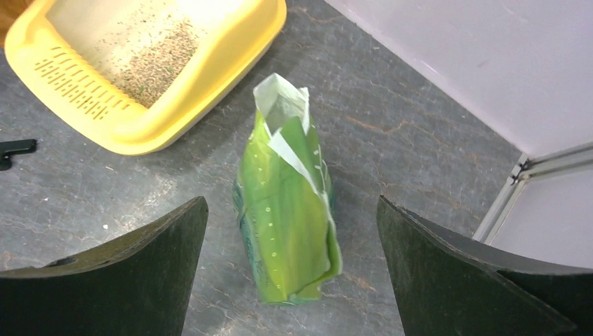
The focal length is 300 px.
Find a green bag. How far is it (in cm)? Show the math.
Position in the image: (266, 182)
Endpoints: (258, 85), (306, 301)
Apparent size = √((306 - 258)² + (301 - 85)²) = 221 px
Real size ≈ 21.0 cm
Distance = focal length · real size / apparent size = 300 · 21.0 / 221 = 28.5 cm
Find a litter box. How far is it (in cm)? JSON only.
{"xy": [99, 52], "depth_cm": 50.8}
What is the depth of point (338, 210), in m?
0.491
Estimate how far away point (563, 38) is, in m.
0.380
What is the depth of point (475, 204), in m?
0.518
